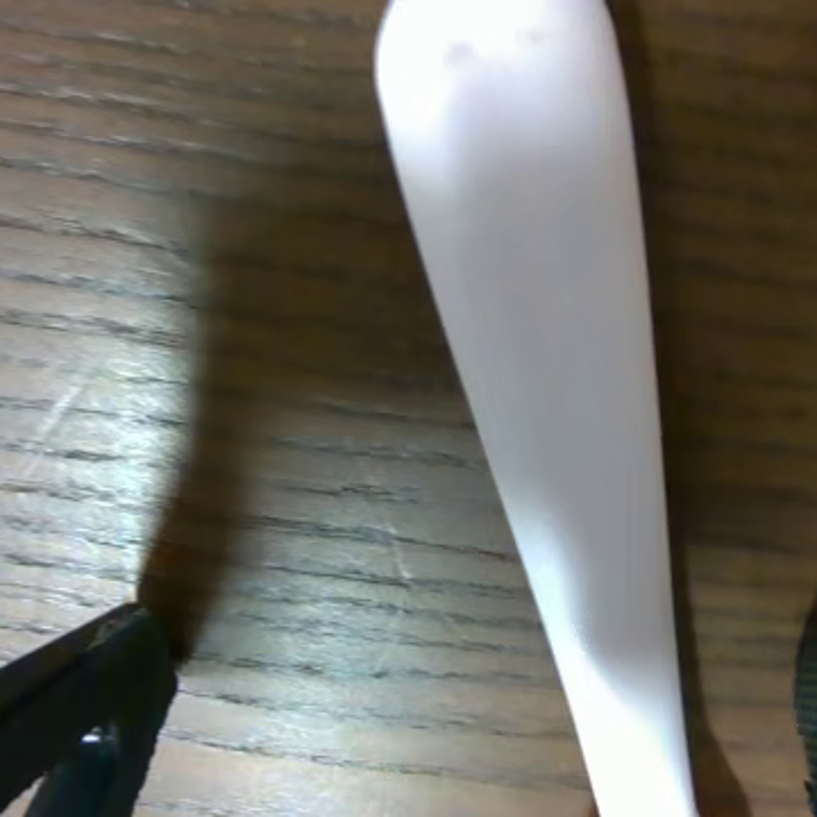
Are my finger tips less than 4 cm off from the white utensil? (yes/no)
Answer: no
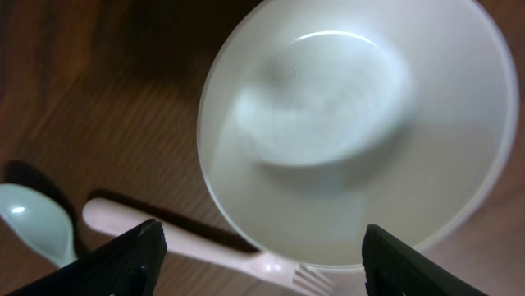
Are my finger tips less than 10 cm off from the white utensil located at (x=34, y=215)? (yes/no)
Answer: no
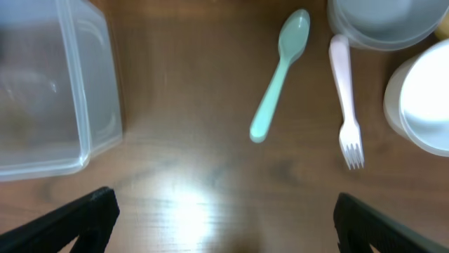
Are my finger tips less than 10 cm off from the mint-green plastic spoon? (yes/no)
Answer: no
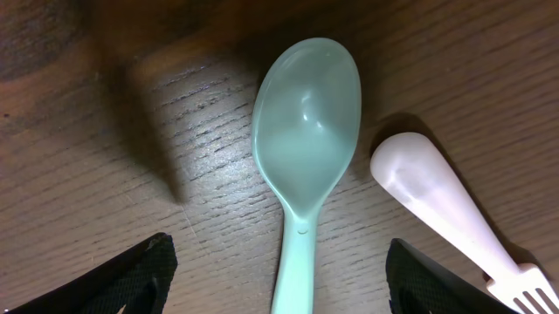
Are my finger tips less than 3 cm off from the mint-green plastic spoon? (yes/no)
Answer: no
